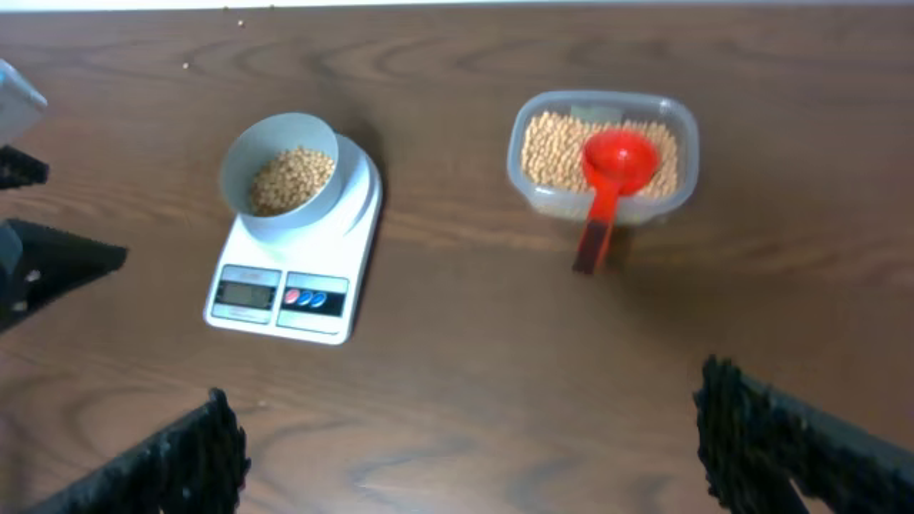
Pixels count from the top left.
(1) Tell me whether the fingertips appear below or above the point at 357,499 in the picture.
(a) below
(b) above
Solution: b
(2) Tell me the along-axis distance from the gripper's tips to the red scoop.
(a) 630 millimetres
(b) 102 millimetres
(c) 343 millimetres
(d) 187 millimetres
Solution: c
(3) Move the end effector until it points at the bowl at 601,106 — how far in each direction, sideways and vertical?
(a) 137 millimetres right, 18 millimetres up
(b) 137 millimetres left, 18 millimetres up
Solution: a
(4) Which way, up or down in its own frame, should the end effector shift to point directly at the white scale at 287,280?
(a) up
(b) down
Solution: b
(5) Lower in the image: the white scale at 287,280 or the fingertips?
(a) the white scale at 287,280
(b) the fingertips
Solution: b
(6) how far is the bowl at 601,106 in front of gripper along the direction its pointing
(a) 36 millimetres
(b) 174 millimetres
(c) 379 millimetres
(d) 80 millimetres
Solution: c
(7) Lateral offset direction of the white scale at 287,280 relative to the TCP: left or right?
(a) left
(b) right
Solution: a
